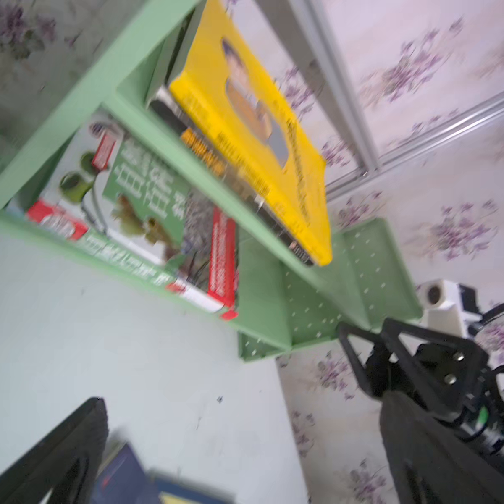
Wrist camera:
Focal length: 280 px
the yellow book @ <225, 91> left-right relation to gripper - left
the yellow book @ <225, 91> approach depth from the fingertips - 6.3 inches
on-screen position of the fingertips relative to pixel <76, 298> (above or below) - below
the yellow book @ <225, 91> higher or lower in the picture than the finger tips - higher
